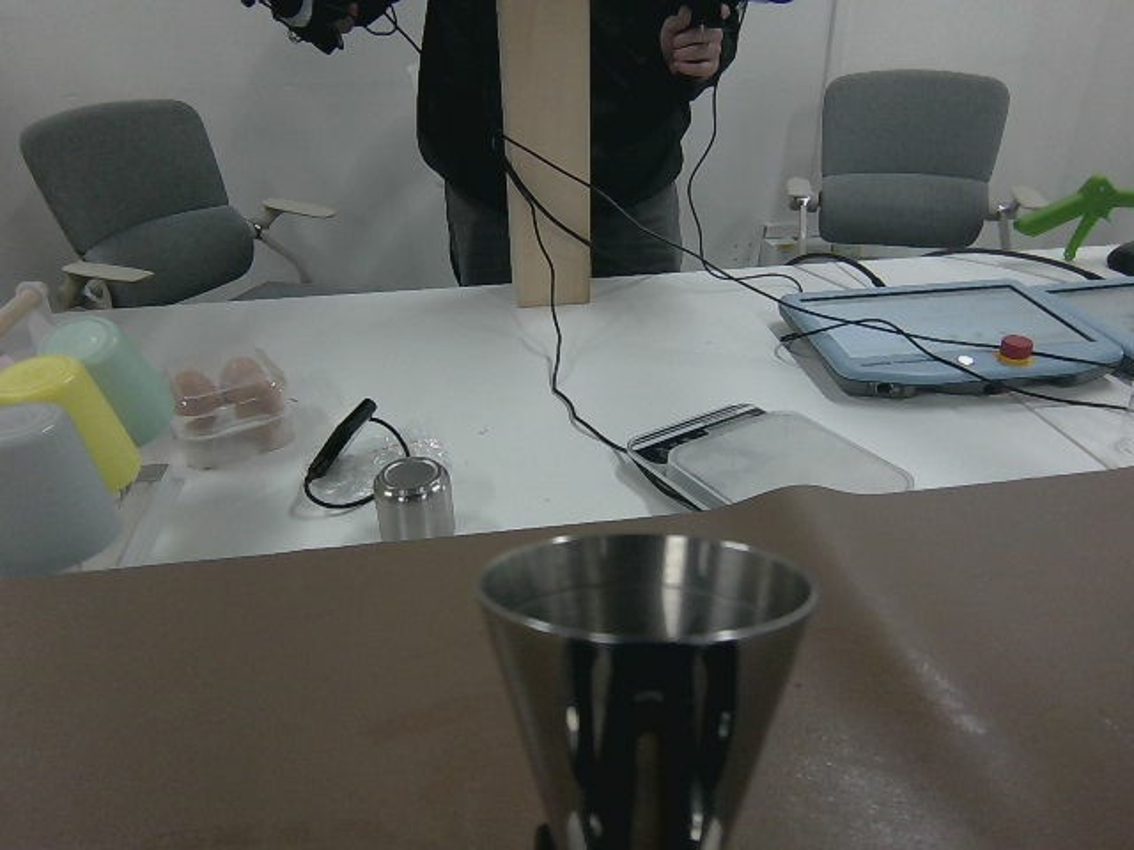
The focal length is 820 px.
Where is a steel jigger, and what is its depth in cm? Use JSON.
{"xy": [647, 675], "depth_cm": 18.0}
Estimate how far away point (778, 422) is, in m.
0.705
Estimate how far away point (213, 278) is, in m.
1.901
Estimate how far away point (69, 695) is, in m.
0.364
